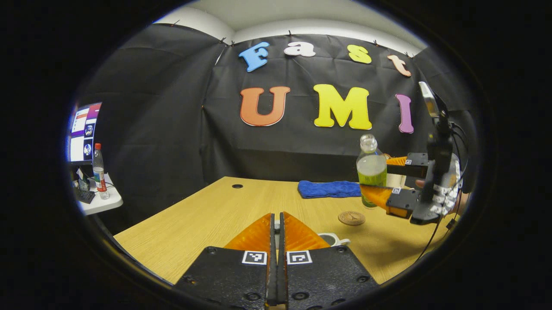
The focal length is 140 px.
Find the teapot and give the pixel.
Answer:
(333, 239)

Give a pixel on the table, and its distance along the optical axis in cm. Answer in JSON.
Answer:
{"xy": [194, 215], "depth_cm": 31.1}

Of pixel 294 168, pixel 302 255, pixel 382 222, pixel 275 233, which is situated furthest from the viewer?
pixel 294 168

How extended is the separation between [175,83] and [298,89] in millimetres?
779

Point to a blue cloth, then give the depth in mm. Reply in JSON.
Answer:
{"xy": [330, 189], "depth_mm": 559}

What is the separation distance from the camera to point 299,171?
0.741 m

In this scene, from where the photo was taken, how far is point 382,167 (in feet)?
0.562

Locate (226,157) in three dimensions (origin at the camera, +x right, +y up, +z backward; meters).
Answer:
(-0.313, 0.002, -0.836)

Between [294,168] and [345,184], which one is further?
[294,168]

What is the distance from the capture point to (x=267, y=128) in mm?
765

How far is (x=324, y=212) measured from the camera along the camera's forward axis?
390 mm

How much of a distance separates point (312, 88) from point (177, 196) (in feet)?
3.609

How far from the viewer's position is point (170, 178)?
621 millimetres

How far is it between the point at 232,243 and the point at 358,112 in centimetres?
83.3

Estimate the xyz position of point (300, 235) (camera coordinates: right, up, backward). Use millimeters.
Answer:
(20, -72, -95)

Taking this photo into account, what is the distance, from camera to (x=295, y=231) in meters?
0.101

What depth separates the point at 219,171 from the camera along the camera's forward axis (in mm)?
848

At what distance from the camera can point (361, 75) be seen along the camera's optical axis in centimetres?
61.2

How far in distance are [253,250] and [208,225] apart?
0.936 ft

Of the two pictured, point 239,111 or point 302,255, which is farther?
point 239,111
